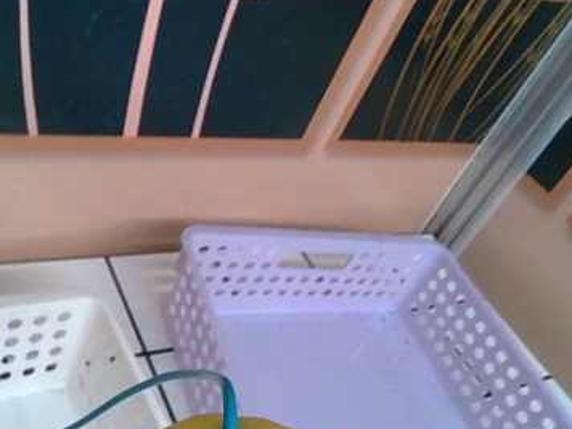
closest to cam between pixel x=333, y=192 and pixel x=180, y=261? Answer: Pixel x=180, y=261
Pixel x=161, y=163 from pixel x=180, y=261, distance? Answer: 0.087 m
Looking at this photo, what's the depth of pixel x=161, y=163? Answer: 0.492 m
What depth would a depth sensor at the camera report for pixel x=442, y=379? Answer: 0.559 m
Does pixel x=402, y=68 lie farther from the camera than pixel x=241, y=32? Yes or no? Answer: Yes
